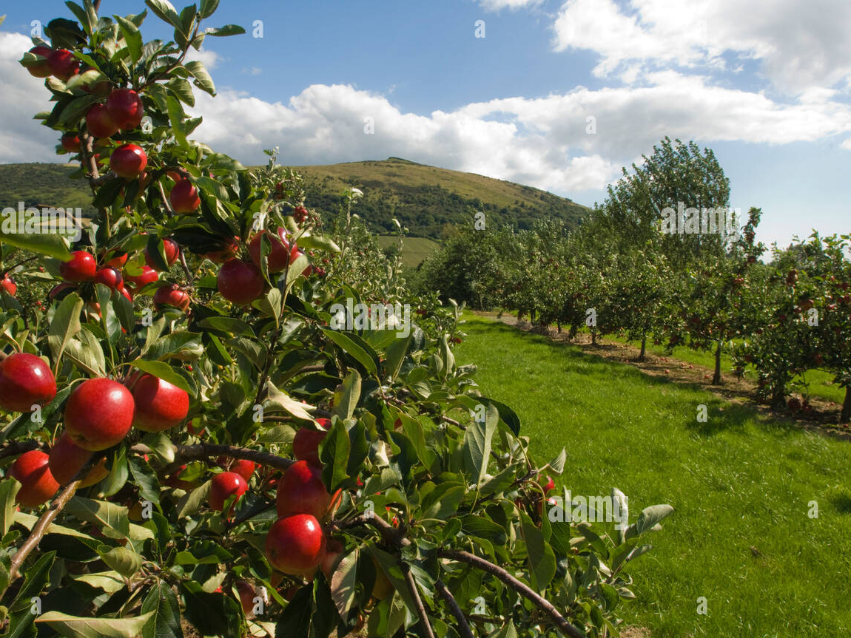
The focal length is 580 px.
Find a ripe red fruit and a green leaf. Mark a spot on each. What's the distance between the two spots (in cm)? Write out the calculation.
Ripe red fruit: at (99, 414), depth ≈ 57.4 cm
Green leaf: at (95, 625), depth ≈ 52.4 cm
Offset in the image plane ≈ 18.6 cm
Depth offset = 57.4 - 52.4 = 5.0 cm
Total distance = √(offset in the image plane² + depth offset²) = √(18.6² + 5.0²) = 19.3 cm
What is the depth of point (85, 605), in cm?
65.2
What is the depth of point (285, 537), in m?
0.566
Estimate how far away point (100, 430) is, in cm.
57.5
